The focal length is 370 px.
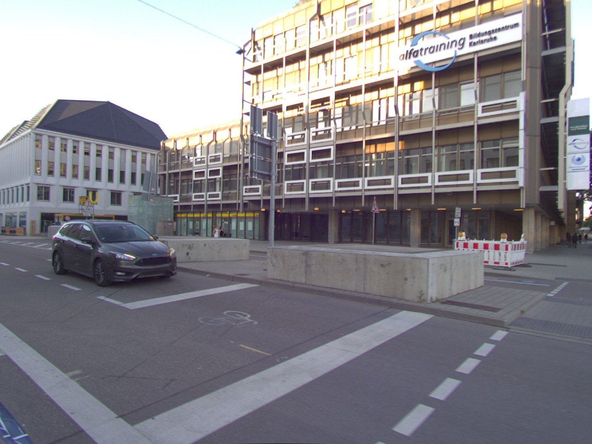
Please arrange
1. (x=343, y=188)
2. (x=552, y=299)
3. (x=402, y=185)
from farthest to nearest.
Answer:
(x=343, y=188), (x=402, y=185), (x=552, y=299)

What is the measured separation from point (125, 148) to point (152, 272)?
5255 cm

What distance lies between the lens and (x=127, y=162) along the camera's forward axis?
5472 centimetres

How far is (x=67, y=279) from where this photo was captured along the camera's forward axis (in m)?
8.91

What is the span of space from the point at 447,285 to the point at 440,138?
20936 mm

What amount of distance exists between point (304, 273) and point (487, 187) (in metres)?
18.8

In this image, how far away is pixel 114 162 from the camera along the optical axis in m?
53.4

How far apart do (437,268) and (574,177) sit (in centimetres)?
2054

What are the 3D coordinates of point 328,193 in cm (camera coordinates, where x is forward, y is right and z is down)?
(3025, 264, -224)

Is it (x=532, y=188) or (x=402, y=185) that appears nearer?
(x=532, y=188)

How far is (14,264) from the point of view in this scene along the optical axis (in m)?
11.7

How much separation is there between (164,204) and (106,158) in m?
24.5

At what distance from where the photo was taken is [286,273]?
27.6 ft

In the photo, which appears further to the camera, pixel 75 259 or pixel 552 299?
pixel 75 259

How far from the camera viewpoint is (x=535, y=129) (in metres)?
22.6

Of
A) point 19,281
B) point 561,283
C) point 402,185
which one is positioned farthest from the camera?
point 402,185

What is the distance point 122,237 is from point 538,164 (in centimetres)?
2335

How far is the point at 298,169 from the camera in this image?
3614cm

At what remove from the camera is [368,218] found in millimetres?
35929

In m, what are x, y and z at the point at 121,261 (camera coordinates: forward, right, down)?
(7.89, -3.79, 0.84)

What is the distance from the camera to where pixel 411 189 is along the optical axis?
26.4 meters

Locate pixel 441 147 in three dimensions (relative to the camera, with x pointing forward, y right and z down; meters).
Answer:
(25.73, 9.96, -4.99)
